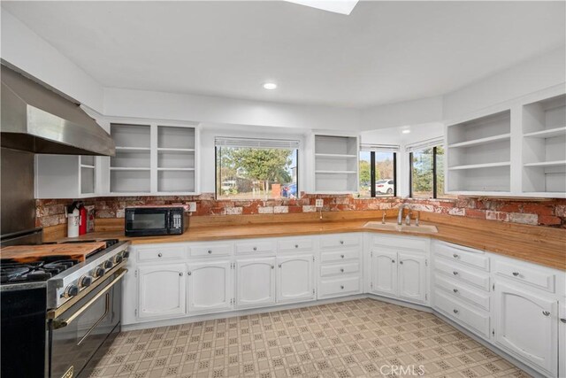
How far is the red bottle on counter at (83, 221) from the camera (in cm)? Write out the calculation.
Endpoints: (83, 203), (83, 235)
True size ≈ 33.0 cm
Size in the image = 235 - 203 = 32 px
Focal length ≈ 250 px
Depth = focal length · true size / size in the image = 250 · 33.0 / 32 = 257.8 cm
